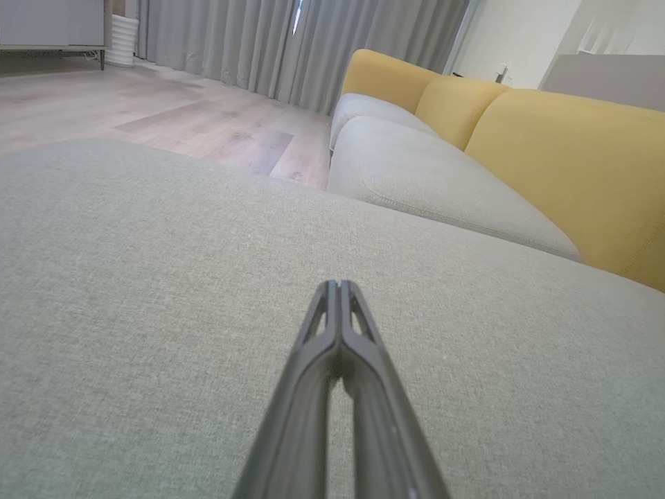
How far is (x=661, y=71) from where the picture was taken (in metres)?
1.05

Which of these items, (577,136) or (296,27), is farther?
(296,27)

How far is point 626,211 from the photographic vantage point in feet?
2.34

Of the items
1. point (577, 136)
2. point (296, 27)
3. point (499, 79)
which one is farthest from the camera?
point (296, 27)

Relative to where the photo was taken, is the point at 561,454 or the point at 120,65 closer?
the point at 561,454

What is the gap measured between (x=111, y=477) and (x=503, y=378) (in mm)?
232

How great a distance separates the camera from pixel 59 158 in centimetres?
34.9

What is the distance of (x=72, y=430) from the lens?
0.14 metres

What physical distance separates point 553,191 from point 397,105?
170.8 centimetres

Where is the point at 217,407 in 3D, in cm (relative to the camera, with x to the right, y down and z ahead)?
(-5.7, 7.8, 16.3)

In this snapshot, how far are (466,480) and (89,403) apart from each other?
18.9cm

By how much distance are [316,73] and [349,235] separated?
348.1 cm

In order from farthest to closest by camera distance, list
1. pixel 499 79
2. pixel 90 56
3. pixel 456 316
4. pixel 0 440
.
pixel 90 56
pixel 499 79
pixel 456 316
pixel 0 440

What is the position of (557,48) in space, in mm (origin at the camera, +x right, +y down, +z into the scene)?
(1085, -968, 1610)

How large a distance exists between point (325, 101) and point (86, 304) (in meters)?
3.64

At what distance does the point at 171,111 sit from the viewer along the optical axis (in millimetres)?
1993

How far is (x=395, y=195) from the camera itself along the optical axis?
26.41 inches

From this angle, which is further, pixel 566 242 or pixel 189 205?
pixel 566 242

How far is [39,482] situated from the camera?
0.399 feet

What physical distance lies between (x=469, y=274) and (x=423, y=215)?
345 mm

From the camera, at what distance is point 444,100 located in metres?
2.07

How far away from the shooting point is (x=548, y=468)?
0.18 m

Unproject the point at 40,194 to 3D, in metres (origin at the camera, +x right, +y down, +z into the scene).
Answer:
(-0.240, -0.046, 0.275)
